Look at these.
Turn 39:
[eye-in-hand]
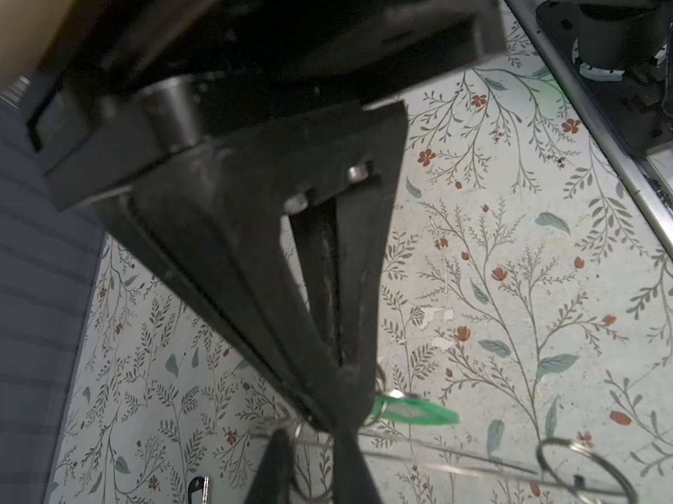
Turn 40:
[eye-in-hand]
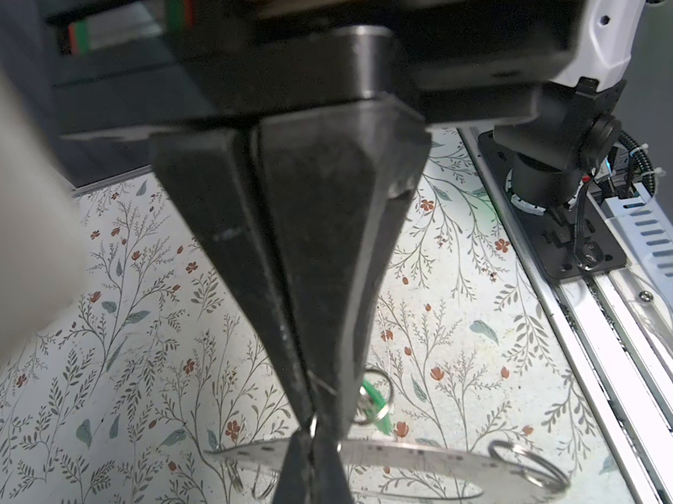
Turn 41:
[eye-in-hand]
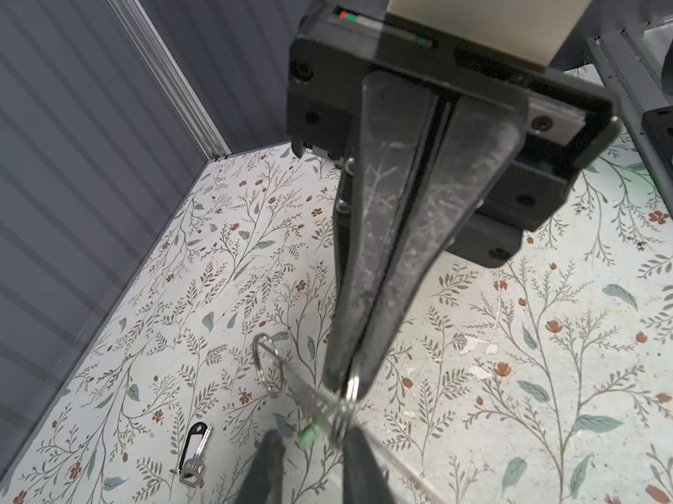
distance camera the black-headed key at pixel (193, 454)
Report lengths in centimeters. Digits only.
37.9
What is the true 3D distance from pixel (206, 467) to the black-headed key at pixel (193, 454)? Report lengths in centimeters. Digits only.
2.0
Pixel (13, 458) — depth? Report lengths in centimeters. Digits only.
48.2
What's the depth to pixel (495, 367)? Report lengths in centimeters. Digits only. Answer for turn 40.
35.6
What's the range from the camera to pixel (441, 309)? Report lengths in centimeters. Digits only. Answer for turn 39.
34.6
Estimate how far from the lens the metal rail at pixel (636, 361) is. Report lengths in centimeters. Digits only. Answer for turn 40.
34.0
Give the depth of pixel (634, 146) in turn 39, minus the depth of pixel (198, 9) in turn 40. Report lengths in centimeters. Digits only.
25.7
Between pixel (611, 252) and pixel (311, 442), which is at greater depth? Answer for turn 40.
pixel (611, 252)
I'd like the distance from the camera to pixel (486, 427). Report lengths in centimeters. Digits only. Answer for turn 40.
33.5
